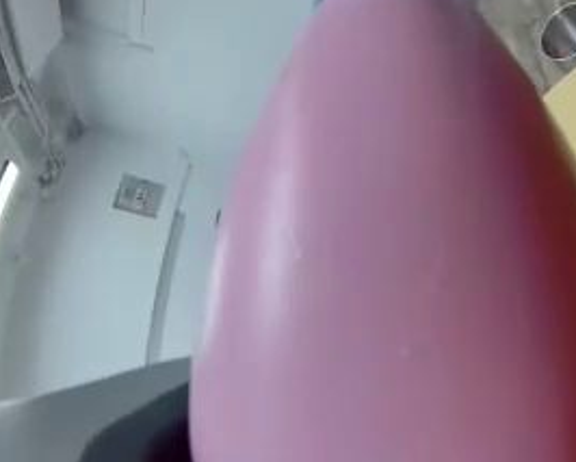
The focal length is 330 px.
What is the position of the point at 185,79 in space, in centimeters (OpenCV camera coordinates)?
(-127.3, -167.5, 376.0)

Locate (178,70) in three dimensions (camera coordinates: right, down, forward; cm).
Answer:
(-132.7, -172.5, 364.5)

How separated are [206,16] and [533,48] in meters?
2.882

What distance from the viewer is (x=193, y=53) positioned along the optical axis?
3.369 m

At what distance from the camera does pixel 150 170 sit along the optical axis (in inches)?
206.27

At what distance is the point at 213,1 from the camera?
107.71 inches

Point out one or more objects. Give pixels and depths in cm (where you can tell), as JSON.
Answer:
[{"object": "bottle", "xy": [421, 285]}, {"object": "metal cup", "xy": [572, 29], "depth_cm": 83.5}]

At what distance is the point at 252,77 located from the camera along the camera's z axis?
354.5 cm

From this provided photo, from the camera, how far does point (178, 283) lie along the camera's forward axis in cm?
490.0

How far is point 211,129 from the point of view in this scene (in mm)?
4586

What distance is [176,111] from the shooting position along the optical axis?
4363 mm

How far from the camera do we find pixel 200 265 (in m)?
5.068
